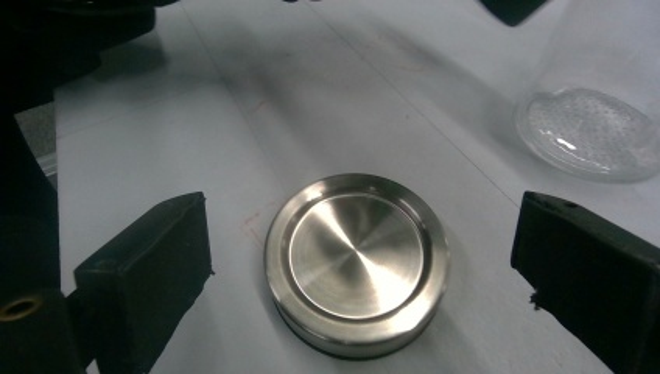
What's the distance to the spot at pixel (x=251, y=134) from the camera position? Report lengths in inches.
7.7 inches
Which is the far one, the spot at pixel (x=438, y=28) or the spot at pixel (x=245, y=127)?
The spot at pixel (x=438, y=28)
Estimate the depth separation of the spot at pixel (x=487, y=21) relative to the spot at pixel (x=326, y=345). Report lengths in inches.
5.3 inches
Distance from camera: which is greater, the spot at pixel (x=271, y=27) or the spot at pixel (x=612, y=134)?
The spot at pixel (x=271, y=27)
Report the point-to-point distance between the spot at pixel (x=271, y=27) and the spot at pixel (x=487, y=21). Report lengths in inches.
6.5 inches
